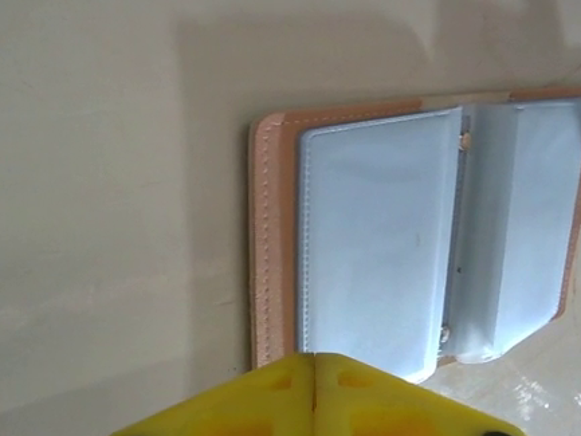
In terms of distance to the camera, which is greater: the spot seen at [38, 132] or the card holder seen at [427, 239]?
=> card holder
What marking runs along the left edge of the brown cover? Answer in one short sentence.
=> A line of stitching runs along the edge.
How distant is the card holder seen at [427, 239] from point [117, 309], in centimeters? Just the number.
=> 9.4
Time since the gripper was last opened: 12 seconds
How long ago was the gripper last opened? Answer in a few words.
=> 12 seconds ago
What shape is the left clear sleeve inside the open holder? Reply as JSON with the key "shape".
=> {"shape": "rectangle"}
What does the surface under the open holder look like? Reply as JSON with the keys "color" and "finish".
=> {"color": "beige", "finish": "mostly plain and smooth"}
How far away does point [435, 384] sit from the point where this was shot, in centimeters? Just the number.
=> 21.0
